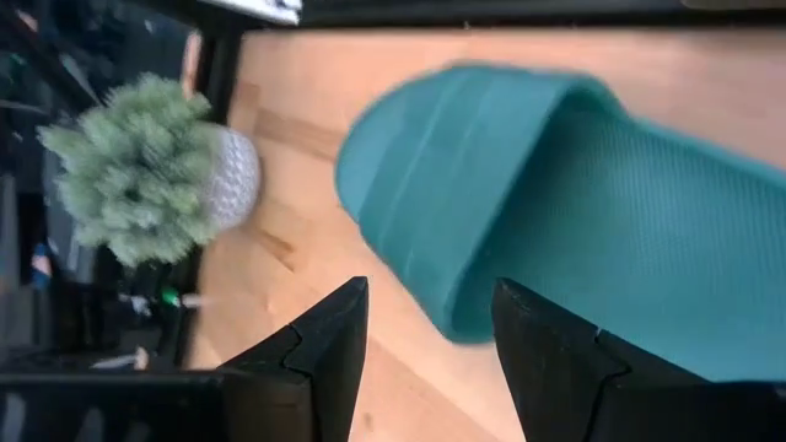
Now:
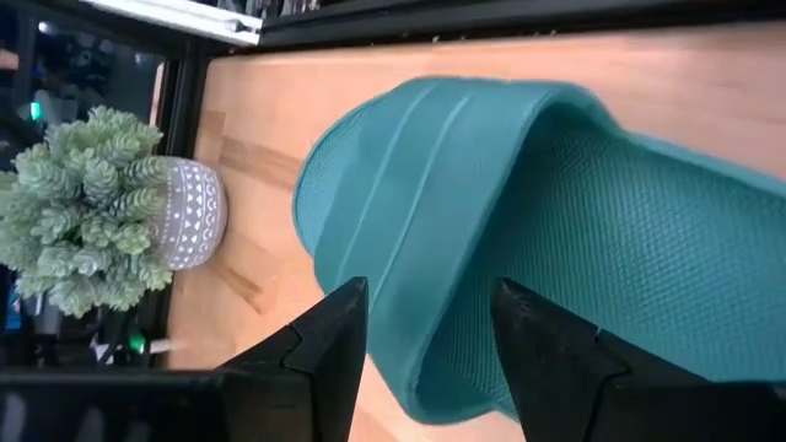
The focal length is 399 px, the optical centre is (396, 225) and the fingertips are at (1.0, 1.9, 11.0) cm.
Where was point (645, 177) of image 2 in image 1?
[652, 158]
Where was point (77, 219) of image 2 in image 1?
[137, 177]
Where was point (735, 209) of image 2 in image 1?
[733, 192]
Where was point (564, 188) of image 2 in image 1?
[578, 160]
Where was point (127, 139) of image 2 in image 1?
[179, 106]
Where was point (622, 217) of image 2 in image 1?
[630, 193]
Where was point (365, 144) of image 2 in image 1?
[406, 122]
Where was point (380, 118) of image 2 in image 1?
[419, 100]
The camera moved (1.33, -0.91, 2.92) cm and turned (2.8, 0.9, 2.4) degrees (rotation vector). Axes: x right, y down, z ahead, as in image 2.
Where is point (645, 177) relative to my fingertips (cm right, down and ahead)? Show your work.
Match in image 1: (652, 158)
Lens distortion: small
Corrected for the turn = (652, 158) rotated by (-2.8, -0.9, -2.4) degrees = (639, 168)
Parallax in y = 168 - 177 = -9 px, too small to triangulate
Depth by eye: about 11.6 cm
Right of the camera = (x - centre x) * depth / focal length = (645 - 396) * 11.6 / 399 = 7.2 cm
Down from the camera = (y - centre y) * depth / focal length = (177 - 225) * 11.6 / 399 = -1.4 cm
Offset = (right, down, depth) - fingertips = (7.2, -1.4, 11.6) - (1.0, 1.9, 11.0) = (6.2, -3.3, 0.6) cm
Between the fingers? no
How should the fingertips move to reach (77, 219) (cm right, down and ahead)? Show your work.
Match in image 1: (137, 177)
Lens distortion: small
Corrected for the turn = (137, 177) rotated by (-2.8, -0.9, -2.4) degrees = (128, 207)
Parallax in x = 128 - 77 = 51 px
Pixels from centre = 128 - 396 = -268 px
Depth = (focal length * move right - pixels from centre * move ahead) / parallax = (399 * 1.33 - (-268) * 2.92) / 51 = (530.67 - (-782.56)) / 51 = 1313.23 / 51 = 25.7 cm
Right of the camera: about -20.8 cm
Down from the camera: about -0.4 cm
Offset = (right, down, depth) - fingertips = (-20.8, -0.4, 25.7) - (1.0, 1.9, 11.0) = (-21.8, -2.3, 14.7) cm
Between the fingers? no
